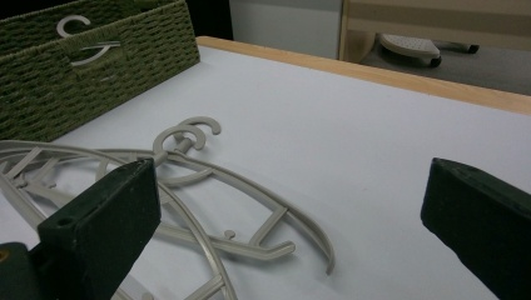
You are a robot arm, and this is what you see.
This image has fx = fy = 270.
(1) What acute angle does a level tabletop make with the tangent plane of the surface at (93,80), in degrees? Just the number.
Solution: 88
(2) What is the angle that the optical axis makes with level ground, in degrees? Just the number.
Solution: 41
